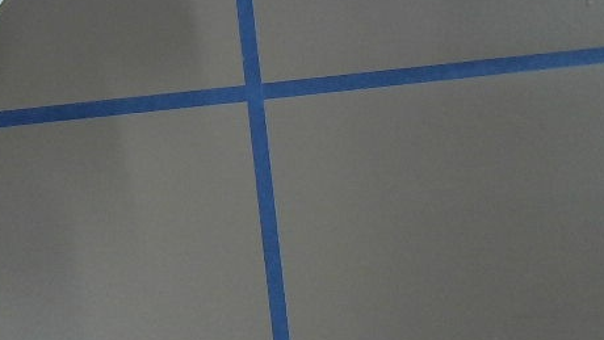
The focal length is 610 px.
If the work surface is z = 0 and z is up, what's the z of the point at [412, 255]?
~0.0 centimeters
